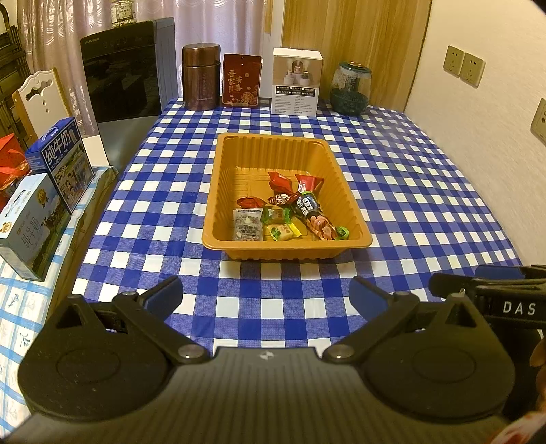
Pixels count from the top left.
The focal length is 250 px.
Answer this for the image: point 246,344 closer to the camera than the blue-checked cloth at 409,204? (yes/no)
Yes.
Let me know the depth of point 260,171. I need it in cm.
49.2
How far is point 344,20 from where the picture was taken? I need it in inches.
23.1
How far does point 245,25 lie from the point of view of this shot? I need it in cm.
119.7
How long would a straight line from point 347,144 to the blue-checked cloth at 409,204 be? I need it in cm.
22.7
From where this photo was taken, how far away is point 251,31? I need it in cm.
124.0
